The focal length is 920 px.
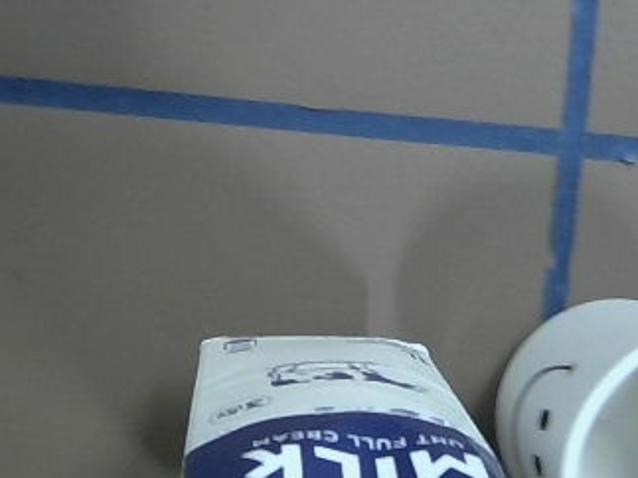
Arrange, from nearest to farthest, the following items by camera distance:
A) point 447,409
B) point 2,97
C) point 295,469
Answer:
point 295,469 → point 447,409 → point 2,97

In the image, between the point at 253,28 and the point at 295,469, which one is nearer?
the point at 295,469

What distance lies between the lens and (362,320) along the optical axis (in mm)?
344

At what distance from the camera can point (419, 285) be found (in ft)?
1.134

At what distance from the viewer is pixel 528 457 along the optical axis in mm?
301

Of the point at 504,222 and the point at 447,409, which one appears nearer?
the point at 447,409

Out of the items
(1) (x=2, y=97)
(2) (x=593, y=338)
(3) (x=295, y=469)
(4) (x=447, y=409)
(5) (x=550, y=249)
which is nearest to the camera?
(3) (x=295, y=469)

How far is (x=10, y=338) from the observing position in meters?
0.333

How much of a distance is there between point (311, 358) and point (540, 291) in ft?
0.438

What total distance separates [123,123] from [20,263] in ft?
0.206

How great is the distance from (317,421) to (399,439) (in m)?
0.019

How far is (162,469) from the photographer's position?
0.340 meters

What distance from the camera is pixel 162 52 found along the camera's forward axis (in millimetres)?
332

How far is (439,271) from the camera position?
34.6 cm

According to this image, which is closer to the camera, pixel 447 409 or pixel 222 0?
pixel 447 409

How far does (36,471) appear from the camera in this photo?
0.336 m

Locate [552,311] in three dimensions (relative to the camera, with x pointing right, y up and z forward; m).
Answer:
(0.089, -0.028, 0.351)

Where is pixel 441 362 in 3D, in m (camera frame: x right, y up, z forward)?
(0.046, -0.047, 0.348)

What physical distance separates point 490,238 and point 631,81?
80 mm

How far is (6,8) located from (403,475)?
0.229 metres

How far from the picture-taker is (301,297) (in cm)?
34.1

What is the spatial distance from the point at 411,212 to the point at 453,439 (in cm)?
14.7

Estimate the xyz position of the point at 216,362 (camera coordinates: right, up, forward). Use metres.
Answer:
(-0.029, -0.035, 0.258)
